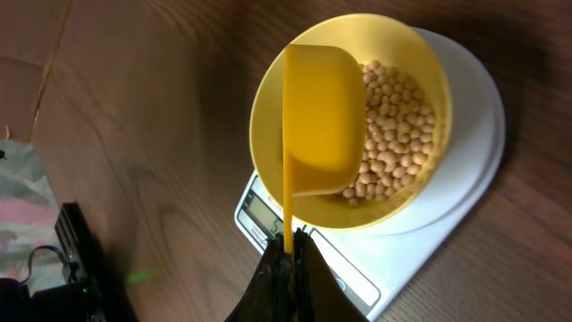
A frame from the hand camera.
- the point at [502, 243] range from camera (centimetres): 17.9
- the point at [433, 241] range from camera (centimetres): 18.0
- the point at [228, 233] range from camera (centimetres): 31.4
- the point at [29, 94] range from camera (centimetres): 71.8
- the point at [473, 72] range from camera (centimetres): 16.4
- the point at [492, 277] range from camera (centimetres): 18.0
